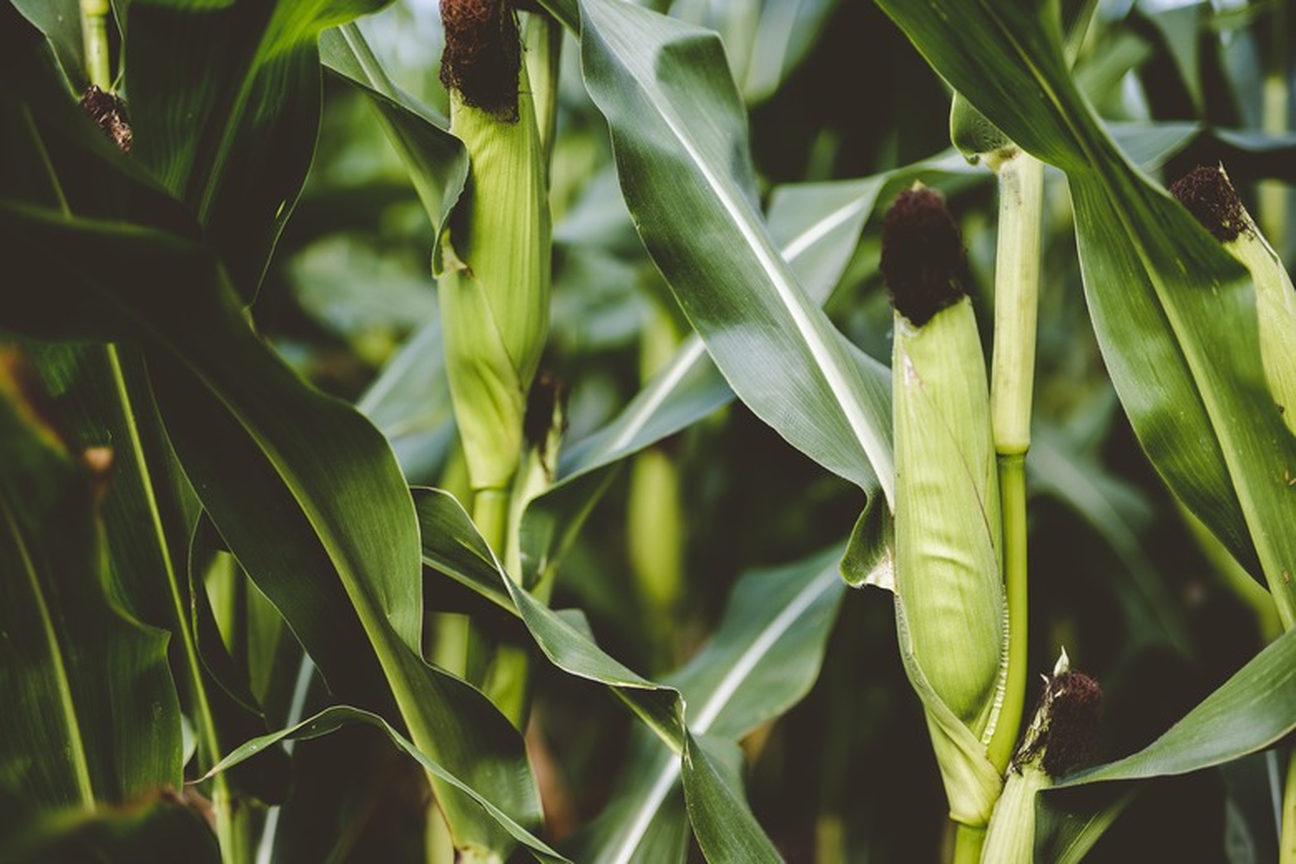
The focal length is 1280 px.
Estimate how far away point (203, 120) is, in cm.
59.4
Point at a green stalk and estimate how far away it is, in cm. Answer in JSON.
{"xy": [1014, 411], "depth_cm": 62.3}
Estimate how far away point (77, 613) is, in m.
0.56
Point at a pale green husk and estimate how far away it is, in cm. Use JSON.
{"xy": [947, 549], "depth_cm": 58.1}
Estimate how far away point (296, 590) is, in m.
0.62
